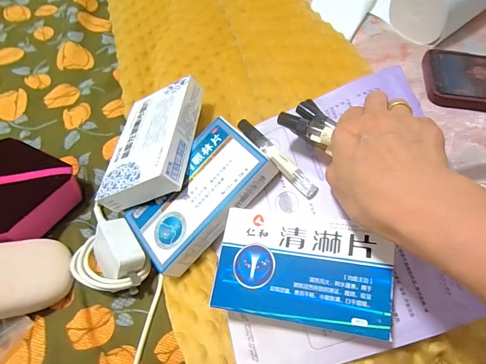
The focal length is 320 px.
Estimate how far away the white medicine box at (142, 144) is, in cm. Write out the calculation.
Endpoints: (186, 76), (131, 207)
Real span ≈ 14.4 cm
Span in the image = sqrt((186 - 131)^2 + (207 - 76)^2) = 142 px
Distance from the camera = focal length * real span / span in the image = 320 * 14.4 / 142 = 32.5 cm
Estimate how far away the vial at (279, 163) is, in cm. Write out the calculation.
Endpoints: (240, 121), (315, 196)
Real span ≈ 10.1 cm
Span in the image = sqrt((315 - 240)^2 + (196 - 121)^2) = 106 px
Distance from the camera = focal length * real span / span in the image = 320 * 10.1 / 106 = 30.5 cm
